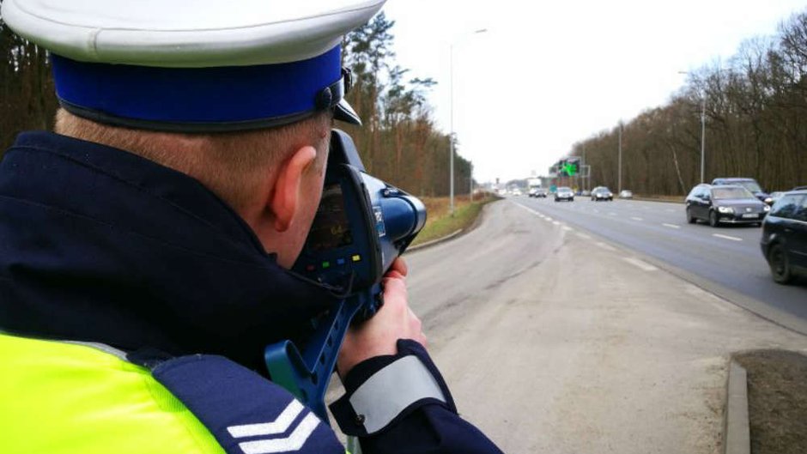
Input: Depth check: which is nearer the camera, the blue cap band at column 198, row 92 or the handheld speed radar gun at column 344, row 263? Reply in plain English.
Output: Between the handheld speed radar gun at column 344, row 263 and the blue cap band at column 198, row 92, the nearer to the camera turns out to be the blue cap band.
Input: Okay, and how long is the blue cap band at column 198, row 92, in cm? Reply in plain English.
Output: Lengthwise, the blue cap band at column 198, row 92 comes in at around 19.6 cm.
